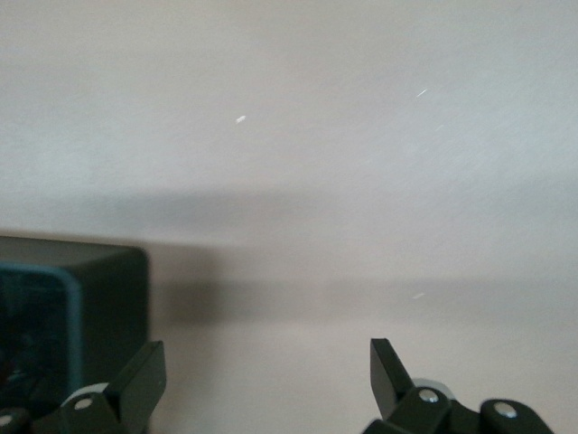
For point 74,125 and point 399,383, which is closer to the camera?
point 399,383

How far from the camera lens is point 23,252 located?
227mm

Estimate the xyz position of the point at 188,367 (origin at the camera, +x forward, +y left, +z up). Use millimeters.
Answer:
(300, 89, -129)

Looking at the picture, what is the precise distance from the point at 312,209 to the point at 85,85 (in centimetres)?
20.8

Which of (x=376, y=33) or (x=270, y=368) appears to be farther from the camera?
(x=270, y=368)

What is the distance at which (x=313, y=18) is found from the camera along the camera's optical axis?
0.256m

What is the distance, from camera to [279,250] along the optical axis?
0.280 metres

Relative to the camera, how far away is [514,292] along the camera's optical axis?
264mm

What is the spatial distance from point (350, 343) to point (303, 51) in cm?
23.0

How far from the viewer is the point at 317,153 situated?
0.878 feet

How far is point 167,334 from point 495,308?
0.266 meters

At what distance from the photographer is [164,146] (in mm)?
279

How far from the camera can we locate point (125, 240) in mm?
291

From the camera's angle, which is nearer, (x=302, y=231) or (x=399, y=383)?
(x=399, y=383)

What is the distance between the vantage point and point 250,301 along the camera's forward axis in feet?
0.943

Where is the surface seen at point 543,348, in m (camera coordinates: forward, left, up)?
(0.267, -0.194, -0.100)

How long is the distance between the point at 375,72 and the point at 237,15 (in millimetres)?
113
